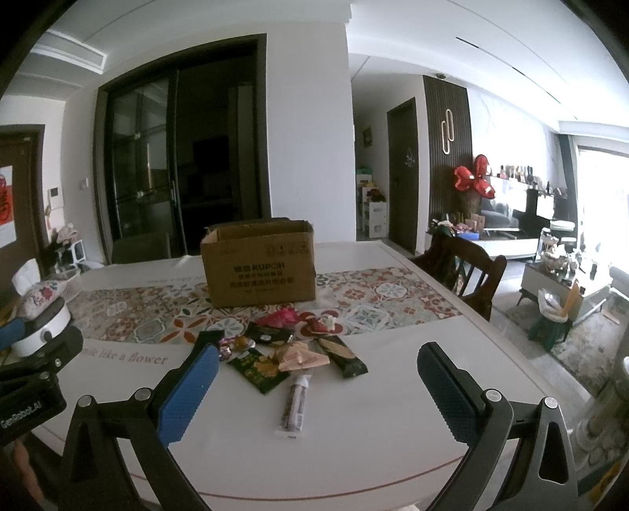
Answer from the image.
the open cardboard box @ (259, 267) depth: 48 centimeters
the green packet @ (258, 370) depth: 32 centimeters
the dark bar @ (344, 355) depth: 33 centimeters
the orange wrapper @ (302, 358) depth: 30 centimeters
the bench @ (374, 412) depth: 25 centimeters
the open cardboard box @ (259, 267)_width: 23 centimeters
